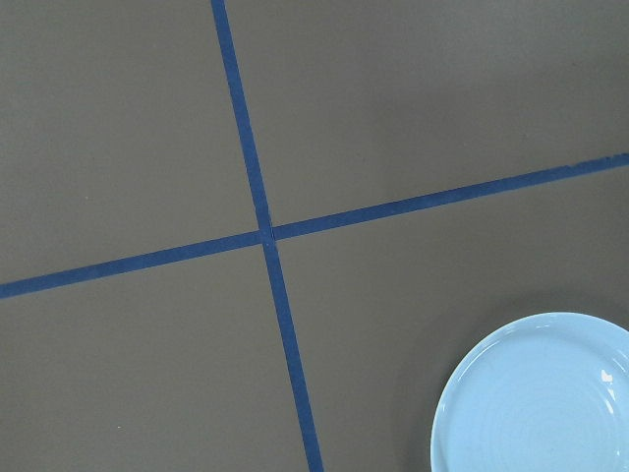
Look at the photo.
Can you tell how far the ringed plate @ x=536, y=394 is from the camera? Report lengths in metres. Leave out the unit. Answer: 0.344
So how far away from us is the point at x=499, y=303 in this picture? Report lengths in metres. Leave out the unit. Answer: 0.352
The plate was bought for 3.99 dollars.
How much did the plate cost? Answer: The plate cost 3.99 dollars.
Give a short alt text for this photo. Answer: Round plate on a grey surface with blue lines
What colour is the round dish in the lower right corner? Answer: The dish is pale blue.
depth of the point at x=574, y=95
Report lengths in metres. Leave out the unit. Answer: 0.365
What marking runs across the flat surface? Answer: Two crossing dark blue lines
